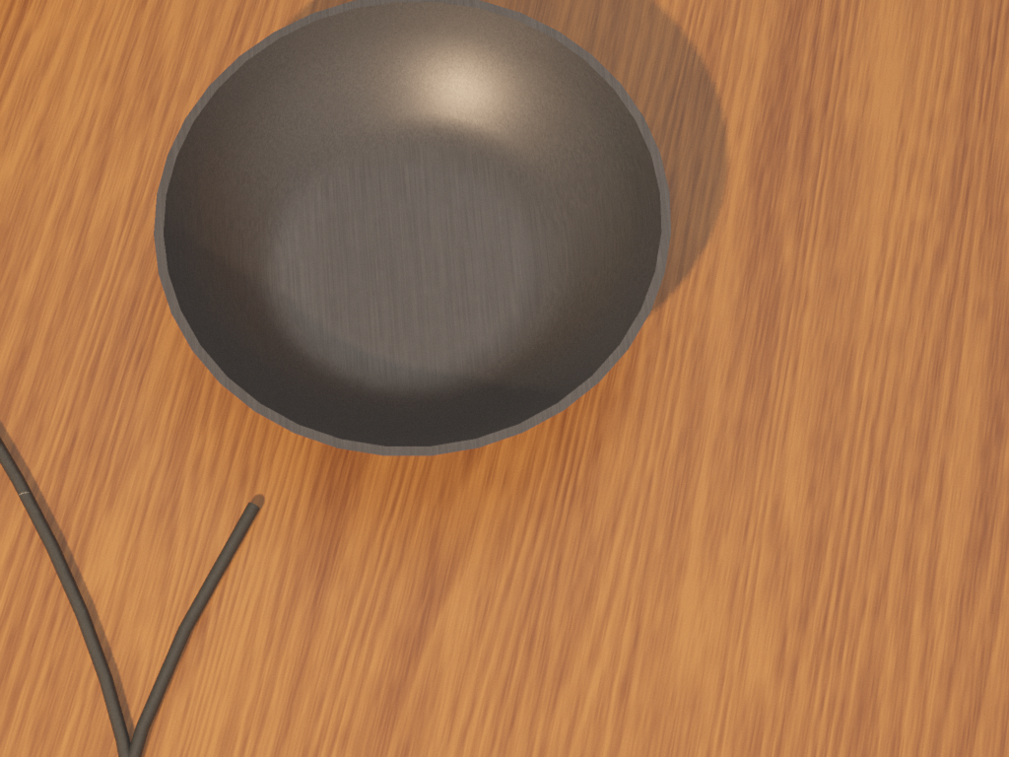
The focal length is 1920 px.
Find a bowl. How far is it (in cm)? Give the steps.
Position in the image: (412, 225)
Edges: (154, 228), (670, 228)
Size in pixels = 670 − 154 = 516 px
Real size ≈ 16.1 cm
Distance from the camera = focal length × real size ÷ size in pixels = 1920 × 16.1 ÷ 516 = 59.9 cm
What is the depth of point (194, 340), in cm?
58.6
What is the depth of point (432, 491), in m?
0.608
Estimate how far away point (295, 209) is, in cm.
64.0
